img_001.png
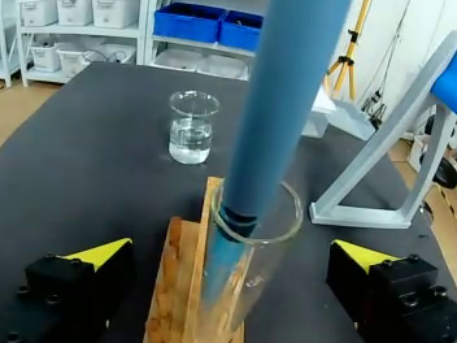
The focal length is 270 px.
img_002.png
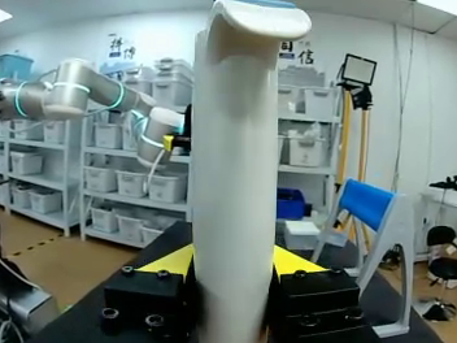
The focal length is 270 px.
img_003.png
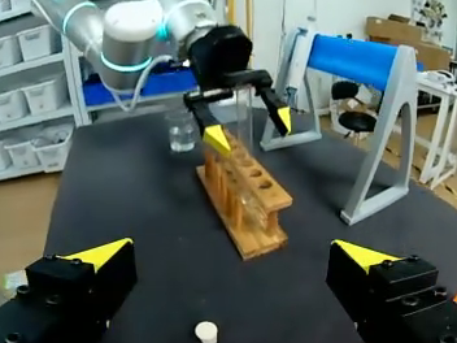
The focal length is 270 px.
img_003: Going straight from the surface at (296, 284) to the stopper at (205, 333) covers 13.4cm.
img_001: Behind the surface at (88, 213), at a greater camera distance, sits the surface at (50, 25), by 124.0cm.
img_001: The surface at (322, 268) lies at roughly 28.2cm from the camera.
